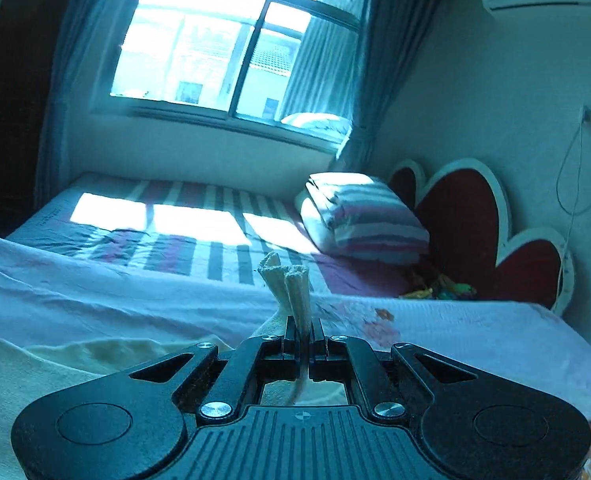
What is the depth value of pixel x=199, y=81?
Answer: Roughly 1.48 metres.
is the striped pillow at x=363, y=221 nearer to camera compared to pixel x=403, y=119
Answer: Yes
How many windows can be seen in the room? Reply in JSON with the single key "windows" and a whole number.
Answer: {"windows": 1}
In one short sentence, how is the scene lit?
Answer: Bright sunlight comes through the window and overexposes parts of the view, while the rest of the room is dimmer with a bluish tint.
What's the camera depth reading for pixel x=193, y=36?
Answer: Looks like 1.33 metres.
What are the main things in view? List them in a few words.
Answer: Bed, pillows, headboard, window, curtains, black gripper, pale cloth
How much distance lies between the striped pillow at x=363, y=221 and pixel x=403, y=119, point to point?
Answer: My estimate is 0.96 metres.
